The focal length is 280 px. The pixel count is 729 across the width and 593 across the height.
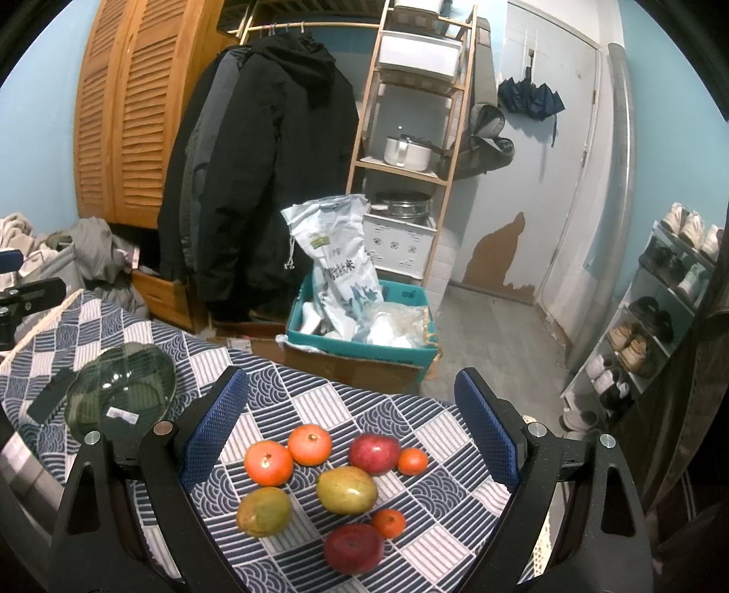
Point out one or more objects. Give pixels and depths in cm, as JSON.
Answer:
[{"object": "yellow-green mango", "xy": [347, 489], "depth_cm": 28.0}, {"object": "red apple", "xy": [374, 454], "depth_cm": 32.8}, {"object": "teal crate", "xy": [359, 346], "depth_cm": 60.8}, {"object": "small orange mandarin", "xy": [412, 461], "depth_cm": 34.2}]

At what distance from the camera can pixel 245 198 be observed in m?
0.599

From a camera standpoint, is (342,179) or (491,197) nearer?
(342,179)

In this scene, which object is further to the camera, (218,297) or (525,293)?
(525,293)

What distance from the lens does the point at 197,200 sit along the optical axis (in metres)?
0.605

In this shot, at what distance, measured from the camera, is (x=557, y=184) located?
1.259 m

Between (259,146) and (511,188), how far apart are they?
1.397 metres

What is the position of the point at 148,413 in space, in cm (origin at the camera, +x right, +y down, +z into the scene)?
(-33.7, 19.4, 34.4)

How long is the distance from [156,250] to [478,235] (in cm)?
167.9

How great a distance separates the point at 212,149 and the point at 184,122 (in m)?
0.174

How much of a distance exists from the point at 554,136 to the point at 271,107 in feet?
4.551

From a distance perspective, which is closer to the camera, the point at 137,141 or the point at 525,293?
the point at 137,141

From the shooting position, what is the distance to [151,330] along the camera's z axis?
478 millimetres

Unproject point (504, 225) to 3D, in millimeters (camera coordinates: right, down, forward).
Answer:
(904, -413, 1466)

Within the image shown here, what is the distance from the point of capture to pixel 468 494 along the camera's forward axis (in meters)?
0.323

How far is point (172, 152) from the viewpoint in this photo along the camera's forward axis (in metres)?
0.594

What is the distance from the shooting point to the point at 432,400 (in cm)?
45.9

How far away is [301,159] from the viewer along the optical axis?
0.634 m
